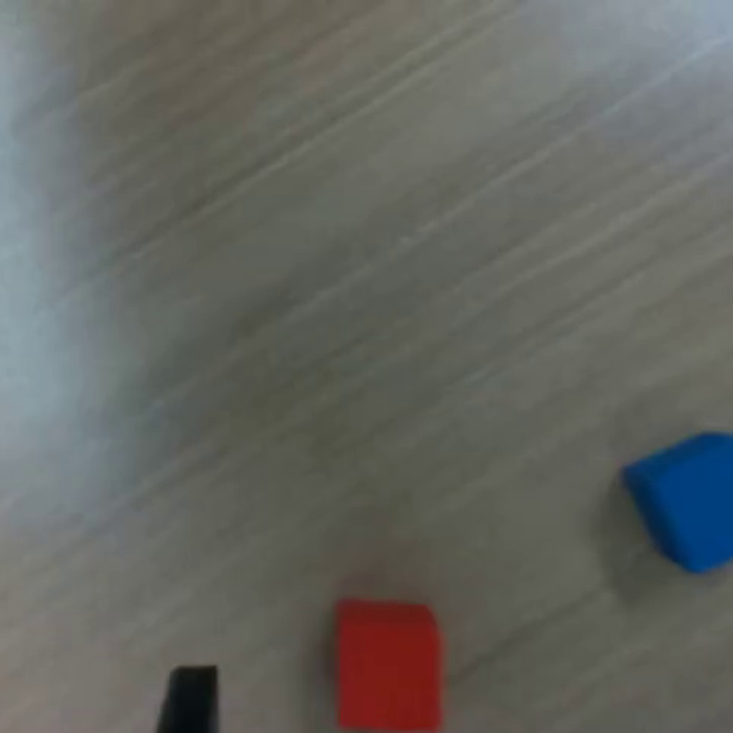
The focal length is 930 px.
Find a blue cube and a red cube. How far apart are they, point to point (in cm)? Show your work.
Blue cube: at (700, 492), depth: about 22.6 cm
Red cube: at (388, 642), depth: about 22.8 cm
Difference in the image plane: about 8.3 cm
Depth difference = 22.8 - 22.6 = 0.2 cm
Total distance = sqrt(difference in the image plane^2 + depth difference^2) = sqrt(8.3^2 + 0.2^2) = 8.3 cm
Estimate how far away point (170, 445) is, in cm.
26.0
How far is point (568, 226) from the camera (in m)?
0.255
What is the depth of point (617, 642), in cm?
25.2
